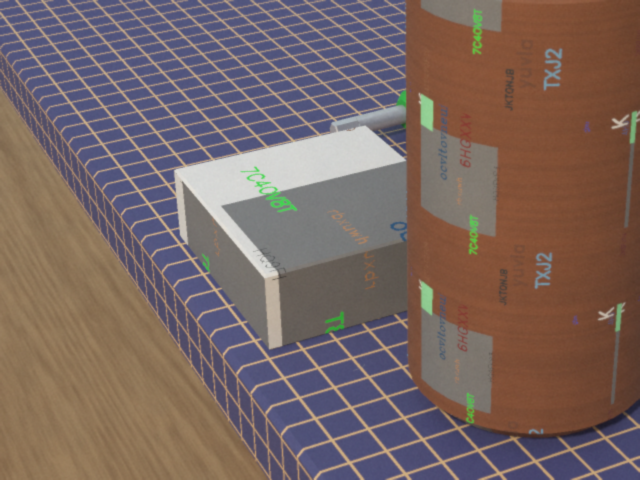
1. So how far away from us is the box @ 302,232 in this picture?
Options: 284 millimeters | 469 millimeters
469 millimeters
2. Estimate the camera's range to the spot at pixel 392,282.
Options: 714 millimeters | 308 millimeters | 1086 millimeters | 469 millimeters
469 millimeters
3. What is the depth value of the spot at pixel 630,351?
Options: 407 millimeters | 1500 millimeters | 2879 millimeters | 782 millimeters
407 millimeters
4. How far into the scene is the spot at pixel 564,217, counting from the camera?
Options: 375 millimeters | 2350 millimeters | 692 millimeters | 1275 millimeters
375 millimeters
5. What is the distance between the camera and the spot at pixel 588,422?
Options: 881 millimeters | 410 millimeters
410 millimeters
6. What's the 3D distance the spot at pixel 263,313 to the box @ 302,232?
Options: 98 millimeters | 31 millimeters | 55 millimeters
31 millimeters
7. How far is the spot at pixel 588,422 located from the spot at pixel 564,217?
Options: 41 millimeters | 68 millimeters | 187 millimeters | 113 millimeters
68 millimeters
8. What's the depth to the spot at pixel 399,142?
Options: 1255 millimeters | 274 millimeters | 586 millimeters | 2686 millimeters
586 millimeters
